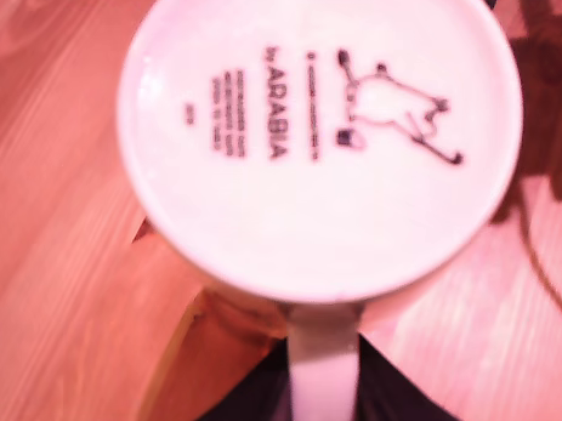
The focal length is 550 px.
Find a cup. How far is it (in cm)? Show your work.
Location: (322, 102)
Edges: (191, 261), (512, 60)
Size in the image = √((512 − 191)² + (261 − 60)²) = 379 px
Real size ≈ 6.7 cm
Depth = focal length × real size / size in the image = 550 × 6.7 / 379 = 9.7 cm
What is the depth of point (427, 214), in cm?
9.4
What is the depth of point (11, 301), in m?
0.276
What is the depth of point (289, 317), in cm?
10.2
